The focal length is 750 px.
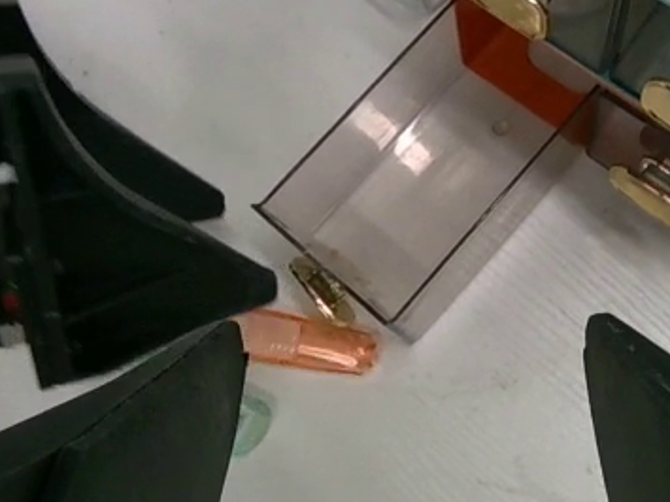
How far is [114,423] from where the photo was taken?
0.098 meters

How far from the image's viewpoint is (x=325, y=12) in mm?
416

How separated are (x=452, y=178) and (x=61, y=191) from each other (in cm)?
19.9

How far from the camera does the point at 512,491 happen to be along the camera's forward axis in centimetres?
32.7

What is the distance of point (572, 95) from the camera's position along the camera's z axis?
336mm

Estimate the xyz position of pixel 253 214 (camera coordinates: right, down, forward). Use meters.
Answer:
(-0.040, -0.019, 0.393)

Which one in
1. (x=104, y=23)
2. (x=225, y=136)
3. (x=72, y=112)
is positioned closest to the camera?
(x=72, y=112)

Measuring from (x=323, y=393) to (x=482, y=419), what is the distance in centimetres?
7.6

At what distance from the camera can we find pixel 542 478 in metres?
0.326

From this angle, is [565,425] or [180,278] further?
[565,425]

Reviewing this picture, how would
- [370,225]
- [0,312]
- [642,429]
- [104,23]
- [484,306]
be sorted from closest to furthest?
[642,429]
[0,312]
[484,306]
[370,225]
[104,23]

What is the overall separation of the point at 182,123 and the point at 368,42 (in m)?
0.110

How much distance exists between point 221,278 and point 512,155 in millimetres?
171

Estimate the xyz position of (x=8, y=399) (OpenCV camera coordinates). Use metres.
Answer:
(-0.161, 0.074, 0.397)

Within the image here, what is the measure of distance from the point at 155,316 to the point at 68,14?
26.4 centimetres

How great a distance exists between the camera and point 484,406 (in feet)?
1.115

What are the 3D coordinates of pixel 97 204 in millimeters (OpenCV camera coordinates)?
(-71, -14, 237)

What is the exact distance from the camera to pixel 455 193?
0.371 m

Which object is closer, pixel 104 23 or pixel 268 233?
pixel 268 233

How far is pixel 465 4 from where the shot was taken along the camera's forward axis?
0.323 m

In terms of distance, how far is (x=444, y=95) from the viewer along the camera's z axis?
386 mm

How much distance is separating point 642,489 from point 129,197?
0.600ft

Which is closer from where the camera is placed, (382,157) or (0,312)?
(0,312)
